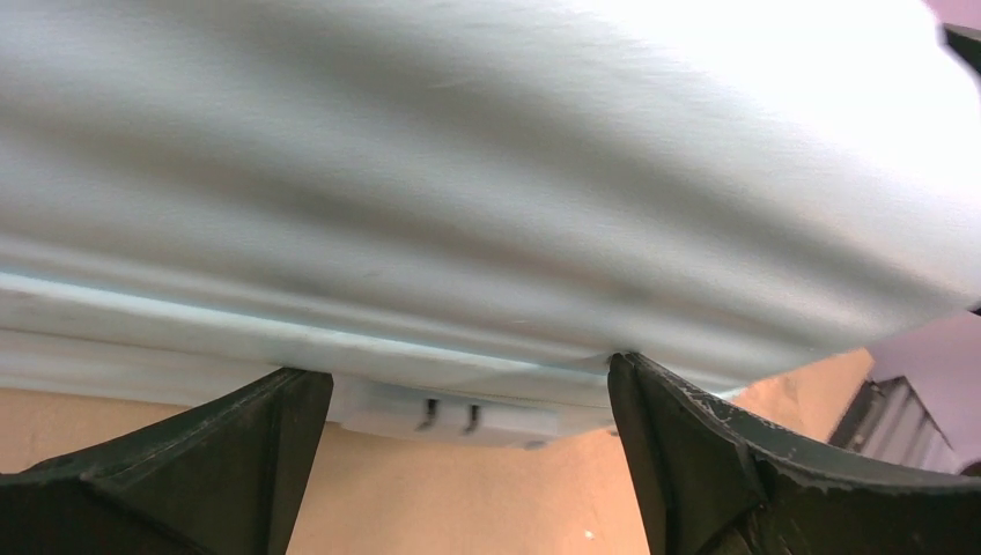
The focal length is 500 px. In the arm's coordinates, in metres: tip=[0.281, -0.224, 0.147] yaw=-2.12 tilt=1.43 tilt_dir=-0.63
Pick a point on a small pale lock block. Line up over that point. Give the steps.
Small pale lock block: at (451, 413)
Going straight down, the gripper lands at: (472, 366)
Error right in the image: about 0.005 m, after correcting for the viewing angle (in raw pixels, the point is left of the landing spot)
Error up in the image: about -0.006 m
Image right, in the arm's axes = (cos(yaw), sin(yaw)) = (cos(-2.12), sin(-2.12)) = (-0.522, -0.853)
Image up, in the arm's axes = (-sin(yaw), cos(yaw)) = (0.853, -0.522)
Move = error right * image right + error up * image up = 0.005 * (-0.522, -0.853) + (-0.006) * (0.853, -0.522) = (-0.008, -0.001) m
New position = tip + move = (0.281, -0.224) + (-0.008, -0.001) = (0.273, -0.225) m
Length of the move = sqrt((-0.008)^2 + (-0.001)^2) = 0.008 m
Lined up before moving (within 0.02 m)? 0.008 < 0.02, so yes
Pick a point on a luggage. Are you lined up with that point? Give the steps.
Luggage: at (463, 175)
Going straight down, the gripper lands at: (472, 366)
Error right in the image: about -0.037 m
Error up in the image: about 0.002 m
Image right, in the arm's axes = (cos(yaw), sin(yaw)) = (cos(-2.12), sin(-2.12)) = (-0.522, -0.853)
Image up, in the arm's axes = (-sin(yaw), cos(yaw)) = (0.853, -0.522)
Move = error right * image right + error up * image up = -0.037 * (-0.522, -0.853) + 0.002 * (0.853, -0.522) = (0.021, 0.031) m
New position = tip + move = (0.281, -0.224) + (0.021, 0.031) = (0.302, -0.193) m
Length of the move = sqrt(0.021^2 + 0.031^2) = 0.037 m
Lined up (within 0.02 m)? 0.037 >= 0.02, so no
